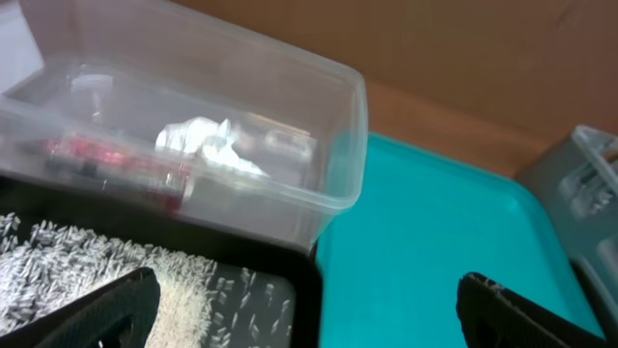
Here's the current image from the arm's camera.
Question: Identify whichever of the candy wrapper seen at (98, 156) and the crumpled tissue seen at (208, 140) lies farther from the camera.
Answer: The crumpled tissue

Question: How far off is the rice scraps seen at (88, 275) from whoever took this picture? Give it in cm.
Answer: 22.2 centimeters

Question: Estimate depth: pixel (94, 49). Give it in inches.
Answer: 13.4 inches

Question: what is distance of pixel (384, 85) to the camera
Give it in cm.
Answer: 55.5 centimeters

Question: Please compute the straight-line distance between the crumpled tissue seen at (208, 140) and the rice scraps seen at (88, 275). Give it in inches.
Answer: 5.4 inches

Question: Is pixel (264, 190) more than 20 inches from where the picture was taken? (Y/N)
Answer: N

